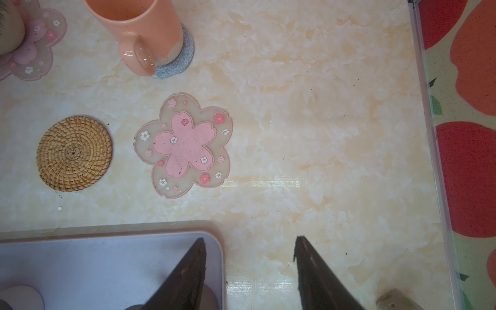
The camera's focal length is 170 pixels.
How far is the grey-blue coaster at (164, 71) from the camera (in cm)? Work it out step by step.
Real size ≈ 8.3 cm
Opposite edges: (165, 77), (191, 34)
Size in pixels = sqrt((191 - 165)^2 + (77 - 34)^2) = 50 px
Distance = focal length * real size / size in pixels = 170 * 8.3 / 50 = 28.2 cm
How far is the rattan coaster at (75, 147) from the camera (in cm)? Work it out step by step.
Real size ≈ 10.7 cm
Opposite edges: (74, 116), (74, 190)
Size in pixels = 190 - 116 = 74 px
Distance = focal length * real size / size in pixels = 170 * 10.7 / 74 = 24.6 cm
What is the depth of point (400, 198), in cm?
27.7
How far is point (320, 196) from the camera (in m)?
0.27
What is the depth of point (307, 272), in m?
0.08
